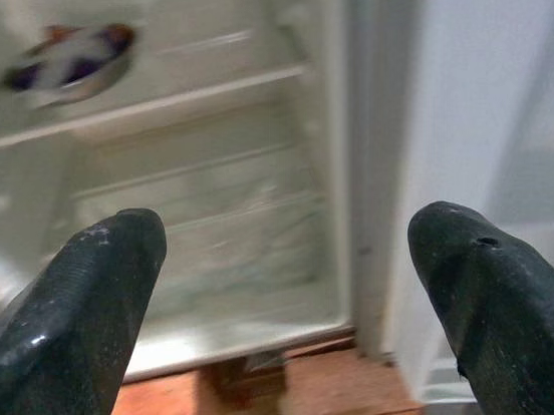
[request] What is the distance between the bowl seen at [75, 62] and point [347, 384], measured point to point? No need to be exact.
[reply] Approx. 23 in
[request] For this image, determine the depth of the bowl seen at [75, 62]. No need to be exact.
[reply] Approx. 17 in
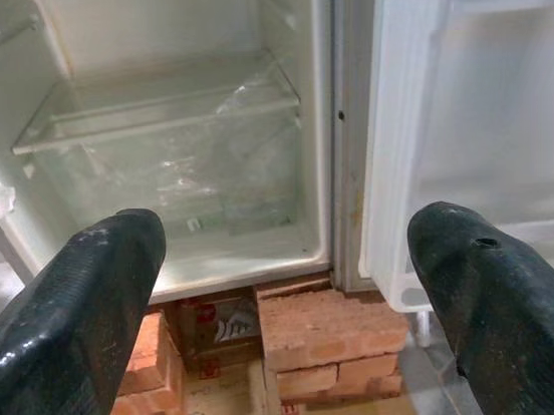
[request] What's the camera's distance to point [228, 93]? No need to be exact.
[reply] Approx. 26 in
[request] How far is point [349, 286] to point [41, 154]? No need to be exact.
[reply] Approx. 18 in
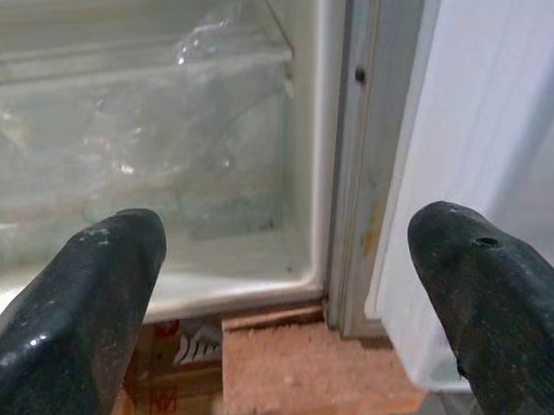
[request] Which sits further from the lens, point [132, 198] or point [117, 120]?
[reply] Point [132, 198]
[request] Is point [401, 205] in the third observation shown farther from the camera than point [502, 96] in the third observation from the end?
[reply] Yes
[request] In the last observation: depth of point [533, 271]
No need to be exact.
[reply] Approx. 3 in
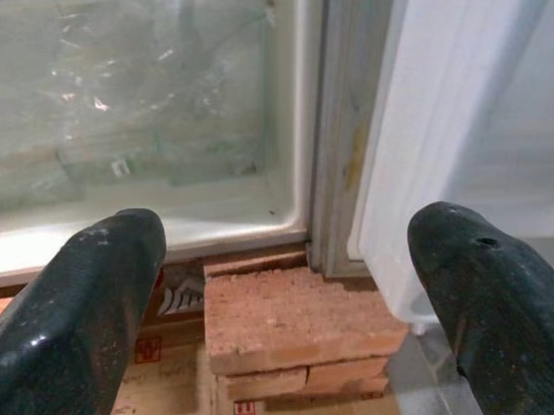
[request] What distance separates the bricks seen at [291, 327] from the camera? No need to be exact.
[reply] Approx. 16 in
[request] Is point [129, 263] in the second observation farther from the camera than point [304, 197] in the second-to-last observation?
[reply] No
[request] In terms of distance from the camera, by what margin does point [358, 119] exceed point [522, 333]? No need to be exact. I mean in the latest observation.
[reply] Approx. 8 in
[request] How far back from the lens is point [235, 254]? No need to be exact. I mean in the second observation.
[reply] Approx. 26 in
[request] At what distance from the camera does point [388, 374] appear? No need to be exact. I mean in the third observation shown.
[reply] Approx. 17 in
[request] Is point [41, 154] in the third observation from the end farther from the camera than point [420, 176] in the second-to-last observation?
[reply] Yes
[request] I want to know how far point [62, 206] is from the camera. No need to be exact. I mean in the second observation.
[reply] Approx. 23 in
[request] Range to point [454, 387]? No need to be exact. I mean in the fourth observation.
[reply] Approx. 22 in
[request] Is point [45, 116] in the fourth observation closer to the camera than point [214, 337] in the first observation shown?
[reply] Yes
